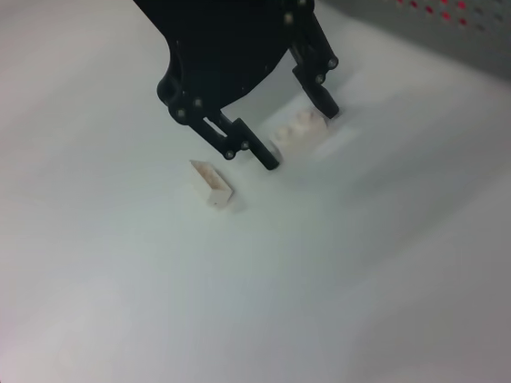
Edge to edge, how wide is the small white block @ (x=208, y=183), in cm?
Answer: 1.6 cm
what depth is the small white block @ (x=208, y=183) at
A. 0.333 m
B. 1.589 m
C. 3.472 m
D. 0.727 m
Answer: A
